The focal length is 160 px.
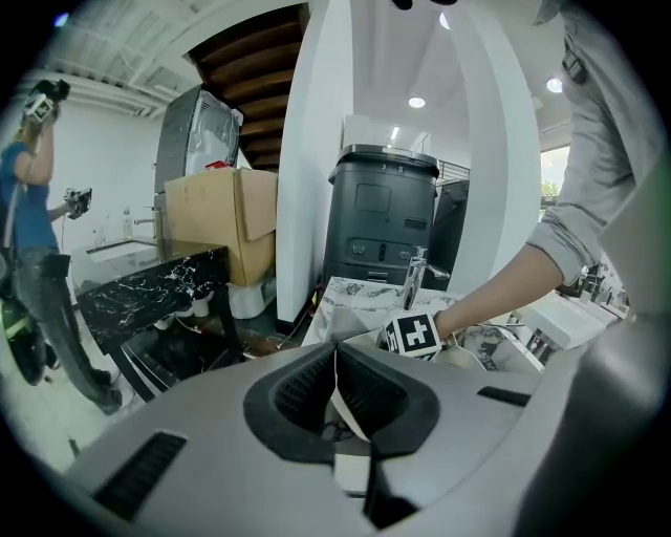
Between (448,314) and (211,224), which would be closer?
(448,314)

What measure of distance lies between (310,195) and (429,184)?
0.648 metres

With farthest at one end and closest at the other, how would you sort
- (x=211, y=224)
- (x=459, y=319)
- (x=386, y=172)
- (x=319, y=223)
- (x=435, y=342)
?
(x=319, y=223), (x=386, y=172), (x=211, y=224), (x=459, y=319), (x=435, y=342)

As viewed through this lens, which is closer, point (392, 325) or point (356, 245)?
point (392, 325)

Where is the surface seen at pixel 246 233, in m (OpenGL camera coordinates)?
(-0.333, 0.119, -0.540)

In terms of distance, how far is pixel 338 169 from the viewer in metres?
0.765

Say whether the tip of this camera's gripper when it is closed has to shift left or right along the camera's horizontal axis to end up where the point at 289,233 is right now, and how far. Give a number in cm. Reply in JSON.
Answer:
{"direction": "left", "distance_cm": 23.1}

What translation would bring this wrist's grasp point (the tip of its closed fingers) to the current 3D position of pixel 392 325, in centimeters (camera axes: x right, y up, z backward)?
(7.9, -4.1, -12.1)

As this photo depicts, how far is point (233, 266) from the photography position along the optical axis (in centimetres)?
60.3

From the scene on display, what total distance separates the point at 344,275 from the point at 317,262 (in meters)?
0.412

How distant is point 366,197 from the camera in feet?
2.385

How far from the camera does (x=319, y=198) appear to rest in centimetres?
103.7

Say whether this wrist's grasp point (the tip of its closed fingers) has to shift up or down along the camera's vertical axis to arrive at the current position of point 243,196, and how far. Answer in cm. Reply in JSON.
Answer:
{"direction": "up", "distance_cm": 29.1}

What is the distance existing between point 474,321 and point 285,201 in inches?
30.75

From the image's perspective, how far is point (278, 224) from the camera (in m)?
0.730

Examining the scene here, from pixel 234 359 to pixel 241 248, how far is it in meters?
0.575

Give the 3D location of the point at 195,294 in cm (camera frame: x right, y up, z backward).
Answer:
(-47.6, -9.8, -42.9)

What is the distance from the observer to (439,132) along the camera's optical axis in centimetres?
367.3

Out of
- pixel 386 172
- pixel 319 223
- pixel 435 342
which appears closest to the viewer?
pixel 435 342

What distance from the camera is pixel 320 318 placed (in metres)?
0.291

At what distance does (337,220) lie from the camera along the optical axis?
0.811 m

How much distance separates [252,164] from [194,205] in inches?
93.27

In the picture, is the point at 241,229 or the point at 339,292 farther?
the point at 241,229

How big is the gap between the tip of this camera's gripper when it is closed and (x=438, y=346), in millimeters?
182

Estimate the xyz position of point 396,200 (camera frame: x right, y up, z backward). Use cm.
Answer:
(29.3, 31.4, -71.5)

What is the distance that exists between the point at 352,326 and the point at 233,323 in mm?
594

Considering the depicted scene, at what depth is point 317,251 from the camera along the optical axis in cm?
114.4
